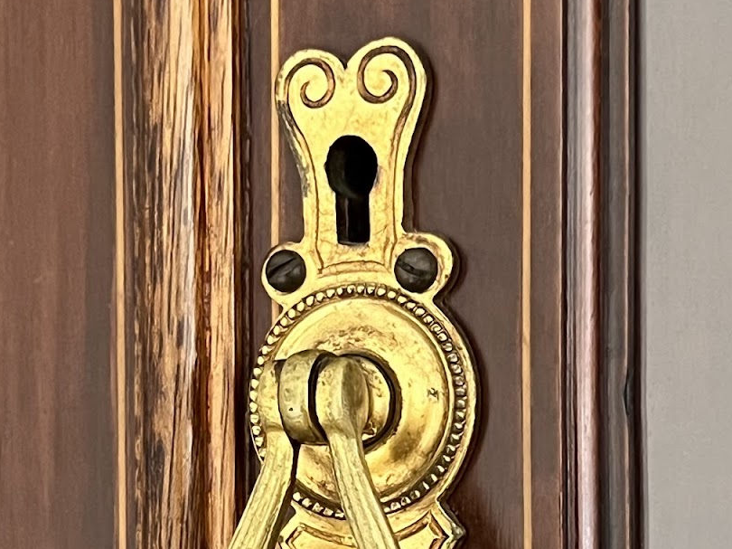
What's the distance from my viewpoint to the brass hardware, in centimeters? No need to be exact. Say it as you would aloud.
twenty-seven centimetres
